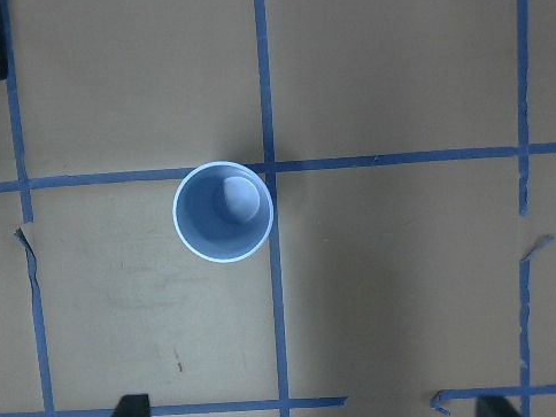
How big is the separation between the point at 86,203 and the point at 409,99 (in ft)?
1.066

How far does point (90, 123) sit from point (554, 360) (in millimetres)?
509

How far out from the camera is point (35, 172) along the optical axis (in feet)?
1.679

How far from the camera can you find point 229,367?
532mm

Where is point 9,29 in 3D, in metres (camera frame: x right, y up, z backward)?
(-0.252, 0.169, -0.496)

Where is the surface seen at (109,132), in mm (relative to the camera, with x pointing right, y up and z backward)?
(-161, 73, -507)

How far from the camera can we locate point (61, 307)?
1.727 feet

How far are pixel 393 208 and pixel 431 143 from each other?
71 mm

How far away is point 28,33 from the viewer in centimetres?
49.7

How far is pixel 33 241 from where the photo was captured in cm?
51.9

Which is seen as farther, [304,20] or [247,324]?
[247,324]

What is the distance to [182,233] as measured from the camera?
0.434m

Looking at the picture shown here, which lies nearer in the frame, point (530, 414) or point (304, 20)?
point (304, 20)

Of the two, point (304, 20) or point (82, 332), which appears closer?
point (304, 20)

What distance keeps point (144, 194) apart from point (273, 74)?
0.170 m

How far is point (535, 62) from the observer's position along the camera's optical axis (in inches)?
19.55

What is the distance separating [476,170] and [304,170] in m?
0.162

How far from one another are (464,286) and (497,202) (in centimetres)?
8.7

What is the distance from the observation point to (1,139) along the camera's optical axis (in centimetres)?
50.8

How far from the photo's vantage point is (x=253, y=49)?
0.498 meters

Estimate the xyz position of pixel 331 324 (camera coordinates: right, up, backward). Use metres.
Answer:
(0.053, -0.115, -0.526)
